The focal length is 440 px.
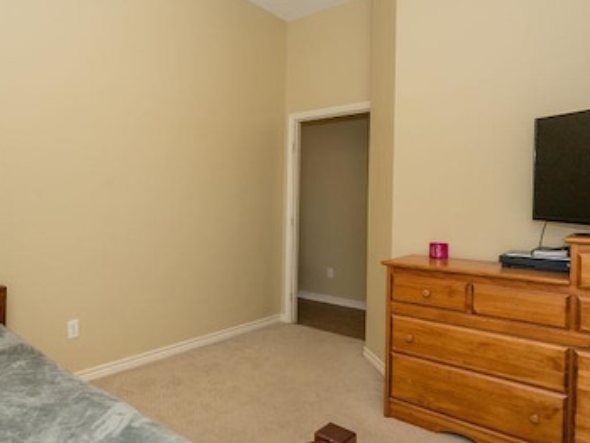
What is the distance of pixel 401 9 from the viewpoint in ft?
10.3

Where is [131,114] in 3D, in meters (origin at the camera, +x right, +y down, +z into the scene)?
(-1.19, -0.78, 3.01)

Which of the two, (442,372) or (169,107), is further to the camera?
(169,107)

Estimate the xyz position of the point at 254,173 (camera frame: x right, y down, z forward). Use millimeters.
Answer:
(-412, -453, 4122)

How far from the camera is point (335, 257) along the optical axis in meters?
5.68

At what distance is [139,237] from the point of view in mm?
3115

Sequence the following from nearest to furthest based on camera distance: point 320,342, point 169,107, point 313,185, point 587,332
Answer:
point 587,332
point 169,107
point 320,342
point 313,185

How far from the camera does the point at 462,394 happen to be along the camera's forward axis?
8.18 ft

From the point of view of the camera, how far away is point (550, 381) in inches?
89.9

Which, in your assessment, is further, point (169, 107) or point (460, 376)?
point (169, 107)

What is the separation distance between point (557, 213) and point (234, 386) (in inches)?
81.5

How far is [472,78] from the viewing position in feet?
9.68

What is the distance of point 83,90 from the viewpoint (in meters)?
2.71

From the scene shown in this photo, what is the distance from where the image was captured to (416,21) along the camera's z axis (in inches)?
122

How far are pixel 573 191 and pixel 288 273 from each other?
259 cm

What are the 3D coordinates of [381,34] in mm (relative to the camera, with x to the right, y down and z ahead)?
(604, -1408, 3476)

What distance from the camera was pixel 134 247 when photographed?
3.08 m

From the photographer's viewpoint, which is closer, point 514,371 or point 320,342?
point 514,371

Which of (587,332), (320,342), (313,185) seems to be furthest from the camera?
(313,185)

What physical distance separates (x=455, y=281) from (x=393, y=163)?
1.05 meters

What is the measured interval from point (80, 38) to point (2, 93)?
67 centimetres

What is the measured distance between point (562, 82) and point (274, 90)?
2339mm

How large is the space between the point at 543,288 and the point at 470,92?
1280 mm
